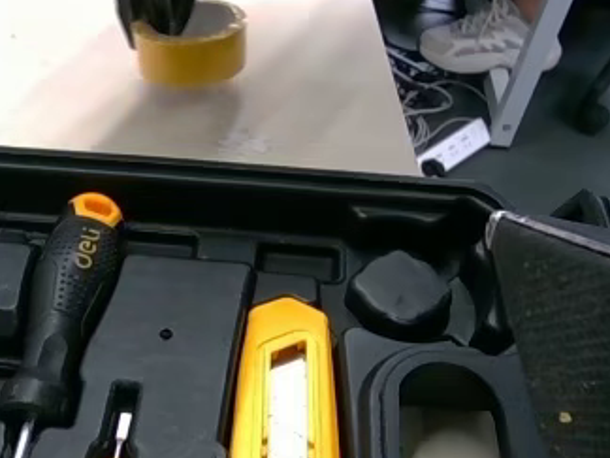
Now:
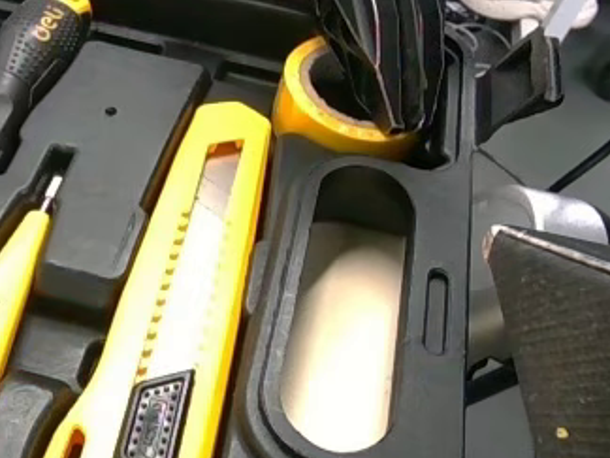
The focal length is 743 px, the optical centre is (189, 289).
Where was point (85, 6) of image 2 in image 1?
[117, 217]
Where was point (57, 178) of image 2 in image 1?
[125, 416]
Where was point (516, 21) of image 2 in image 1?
[486, 73]
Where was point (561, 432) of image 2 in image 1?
on the gripper
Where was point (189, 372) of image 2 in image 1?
out of view
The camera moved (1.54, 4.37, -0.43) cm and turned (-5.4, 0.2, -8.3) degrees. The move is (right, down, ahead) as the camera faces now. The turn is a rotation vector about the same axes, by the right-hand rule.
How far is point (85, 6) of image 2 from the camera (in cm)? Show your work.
In image 1: (117, 217)
Lens distortion: small
Corrected for the turn = (117, 217) rotated by (5.4, -0.2, 8.3) degrees = (130, 136)
Parallax in y = 136 - 6 = 130 px
Pixels from centre = 136 - 289 = -153 px
Depth = (focal length * move down - pixels from centre * move ahead) / parallax = (743 * 4.37 - (-153) * (-0.43)) / 130 = (3246.91 - 65.79) / 130 = 3181.12 / 130 = 24.5 cm
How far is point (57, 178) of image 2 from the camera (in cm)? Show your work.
In image 1: (125, 416)
Lens distortion: small
Corrected for the turn = (125, 416) rotated by (5.4, -0.2, 8.3) degrees = (111, 335)
Parallax in y = 335 - 178 = 157 px
Pixels from centre = 335 - 289 = 46 px
Depth = (focal length * move down - pixels from centre * move ahead) / parallax = (743 * 4.37 - 46 * (-0.43)) / 157 = (3246.91 - (-19.78)) / 157 = 3266.69 / 157 = 20.8 cm
